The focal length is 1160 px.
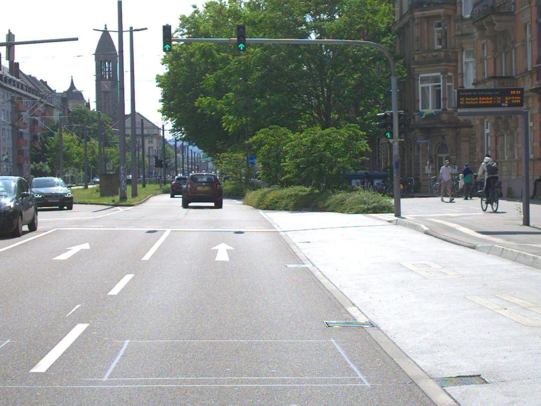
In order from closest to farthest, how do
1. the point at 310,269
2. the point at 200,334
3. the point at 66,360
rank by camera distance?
the point at 66,360 < the point at 200,334 < the point at 310,269

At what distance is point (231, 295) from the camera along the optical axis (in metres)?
15.0

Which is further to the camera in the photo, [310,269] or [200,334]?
[310,269]

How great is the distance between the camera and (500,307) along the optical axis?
42.1 ft

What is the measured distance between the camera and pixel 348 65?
75161 millimetres

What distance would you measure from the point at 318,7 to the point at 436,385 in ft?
234

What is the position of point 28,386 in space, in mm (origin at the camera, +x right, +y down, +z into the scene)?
(-1784, 1345, 8519)

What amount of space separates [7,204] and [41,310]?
597 inches

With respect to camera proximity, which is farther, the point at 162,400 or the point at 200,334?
the point at 200,334

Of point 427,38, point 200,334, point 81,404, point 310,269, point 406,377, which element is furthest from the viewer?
point 427,38

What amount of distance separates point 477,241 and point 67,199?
3152cm

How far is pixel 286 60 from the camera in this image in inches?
2918

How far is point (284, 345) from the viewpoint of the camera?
10632mm

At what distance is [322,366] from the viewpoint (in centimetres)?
938

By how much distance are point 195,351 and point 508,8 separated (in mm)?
46946

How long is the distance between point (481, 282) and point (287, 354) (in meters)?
6.12

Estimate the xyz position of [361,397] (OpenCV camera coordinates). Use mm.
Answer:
(636, 1344, 8077)

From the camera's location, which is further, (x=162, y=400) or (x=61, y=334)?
(x=61, y=334)

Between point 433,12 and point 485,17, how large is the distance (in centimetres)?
1503

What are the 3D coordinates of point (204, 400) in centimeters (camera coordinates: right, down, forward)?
(-45, 134, 793)

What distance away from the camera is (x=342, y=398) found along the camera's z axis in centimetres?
805

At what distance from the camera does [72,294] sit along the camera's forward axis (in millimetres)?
14970

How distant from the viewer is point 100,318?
12.5m
